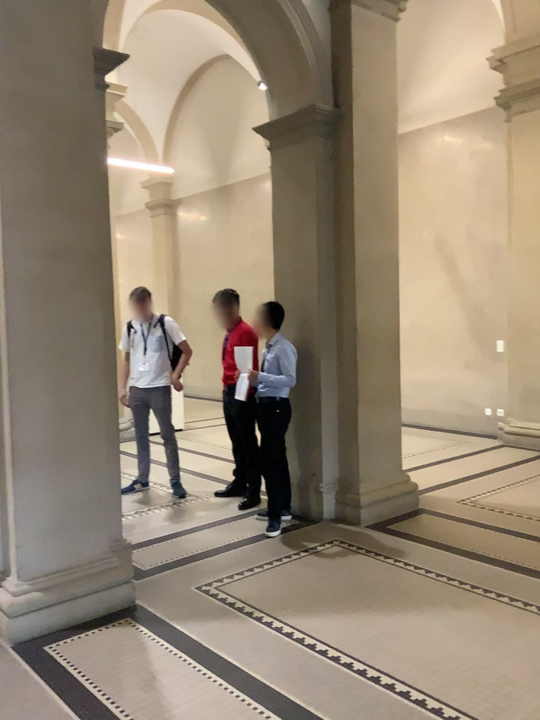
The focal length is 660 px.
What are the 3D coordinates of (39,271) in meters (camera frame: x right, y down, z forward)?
(-1.21, -0.46, 3.43)

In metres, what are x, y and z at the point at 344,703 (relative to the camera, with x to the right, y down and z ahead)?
(0.31, 1.40, 2.69)

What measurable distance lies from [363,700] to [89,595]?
1609mm

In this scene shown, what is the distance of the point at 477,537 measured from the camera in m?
4.49

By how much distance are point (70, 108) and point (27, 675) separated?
9.24 feet

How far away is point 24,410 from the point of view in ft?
11.3

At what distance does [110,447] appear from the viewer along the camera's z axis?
12.3 ft

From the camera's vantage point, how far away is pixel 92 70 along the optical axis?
3.58 meters

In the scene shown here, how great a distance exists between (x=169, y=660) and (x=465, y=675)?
4.35 feet

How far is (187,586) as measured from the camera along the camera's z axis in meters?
3.86

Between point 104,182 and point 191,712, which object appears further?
point 104,182

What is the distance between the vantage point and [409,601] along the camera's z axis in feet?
11.8

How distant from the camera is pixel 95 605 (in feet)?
11.7

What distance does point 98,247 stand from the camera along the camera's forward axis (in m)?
3.67

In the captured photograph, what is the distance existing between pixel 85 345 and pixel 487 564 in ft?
9.04

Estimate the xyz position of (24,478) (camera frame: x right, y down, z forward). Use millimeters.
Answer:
(-1285, 619, 3442)

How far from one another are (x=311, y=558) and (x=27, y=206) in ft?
8.98

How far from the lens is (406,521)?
4938mm

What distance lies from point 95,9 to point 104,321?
5.57 feet
